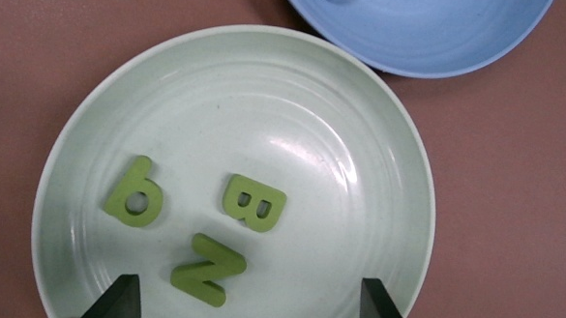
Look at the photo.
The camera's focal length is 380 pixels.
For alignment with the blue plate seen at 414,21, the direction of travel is right.
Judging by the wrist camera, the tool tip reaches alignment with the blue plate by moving up.
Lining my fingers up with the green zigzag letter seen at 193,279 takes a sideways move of 0.031 meters to the left.
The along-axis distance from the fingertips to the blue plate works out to 0.066 meters.
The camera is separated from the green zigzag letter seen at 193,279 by 0.191 meters.
